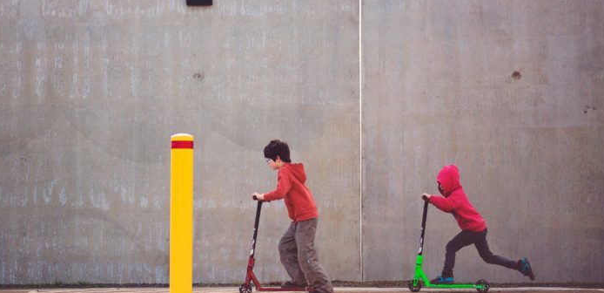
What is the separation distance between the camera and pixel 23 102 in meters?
13.3

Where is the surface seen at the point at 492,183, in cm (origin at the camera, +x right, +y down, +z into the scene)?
(252, 49, 1368)

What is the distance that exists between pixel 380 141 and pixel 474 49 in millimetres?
1780

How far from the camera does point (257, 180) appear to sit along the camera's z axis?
13457 mm

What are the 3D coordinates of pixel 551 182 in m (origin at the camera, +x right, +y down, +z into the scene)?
(3.31, 0.48, 13.75)

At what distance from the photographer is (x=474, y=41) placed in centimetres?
1386

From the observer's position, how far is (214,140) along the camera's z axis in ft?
44.1

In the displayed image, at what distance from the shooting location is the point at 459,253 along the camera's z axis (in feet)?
44.8

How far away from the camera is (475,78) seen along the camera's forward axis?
1381 centimetres

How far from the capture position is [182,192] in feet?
25.9

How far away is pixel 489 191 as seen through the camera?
13664mm

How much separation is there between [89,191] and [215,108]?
197cm

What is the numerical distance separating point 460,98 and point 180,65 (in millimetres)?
3747

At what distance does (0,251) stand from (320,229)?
13.6 feet

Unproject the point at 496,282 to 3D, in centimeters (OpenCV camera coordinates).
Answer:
(257, 179, 1362)

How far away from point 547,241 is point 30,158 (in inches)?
271

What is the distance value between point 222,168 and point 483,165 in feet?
11.4

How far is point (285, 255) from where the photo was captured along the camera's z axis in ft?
37.6
